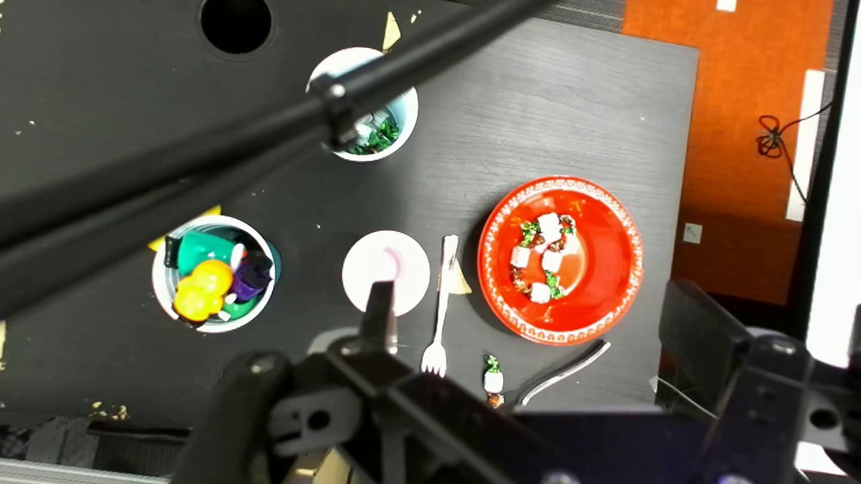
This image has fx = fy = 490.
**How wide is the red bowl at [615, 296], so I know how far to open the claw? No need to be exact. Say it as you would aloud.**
one hundred seventy-seven millimetres

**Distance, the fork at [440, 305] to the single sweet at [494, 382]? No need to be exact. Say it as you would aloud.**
one hundred seven millimetres

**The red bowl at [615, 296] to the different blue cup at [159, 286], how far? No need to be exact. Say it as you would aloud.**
four hundred thirty-nine millimetres

